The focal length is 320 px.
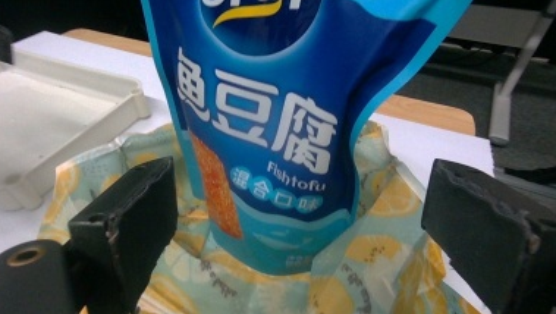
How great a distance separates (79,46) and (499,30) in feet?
5.29

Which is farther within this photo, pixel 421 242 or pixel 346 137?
pixel 421 242

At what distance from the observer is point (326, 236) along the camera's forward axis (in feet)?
0.69

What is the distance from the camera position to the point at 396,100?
474 mm

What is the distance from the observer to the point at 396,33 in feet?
0.41

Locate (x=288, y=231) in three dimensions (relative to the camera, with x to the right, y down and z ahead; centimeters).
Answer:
(0.6, 4.7, 20.2)

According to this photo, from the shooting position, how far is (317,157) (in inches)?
6.27

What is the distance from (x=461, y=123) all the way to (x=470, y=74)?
5.176ft

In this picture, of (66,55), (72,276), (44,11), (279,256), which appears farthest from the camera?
(44,11)

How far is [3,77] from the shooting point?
1.628 feet

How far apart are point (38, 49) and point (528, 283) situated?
747 mm

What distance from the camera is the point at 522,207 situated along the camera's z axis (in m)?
0.07

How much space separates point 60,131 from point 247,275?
35.3cm

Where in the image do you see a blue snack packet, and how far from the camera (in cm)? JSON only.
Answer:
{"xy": [288, 118], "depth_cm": 16.2}

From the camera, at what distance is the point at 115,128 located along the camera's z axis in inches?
14.60

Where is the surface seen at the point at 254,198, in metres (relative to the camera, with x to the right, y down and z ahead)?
(-0.014, 0.026, 0.195)

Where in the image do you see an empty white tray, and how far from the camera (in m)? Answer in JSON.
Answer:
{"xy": [38, 110], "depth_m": 0.427}

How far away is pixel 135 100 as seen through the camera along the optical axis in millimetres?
386

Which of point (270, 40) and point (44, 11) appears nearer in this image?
point (270, 40)
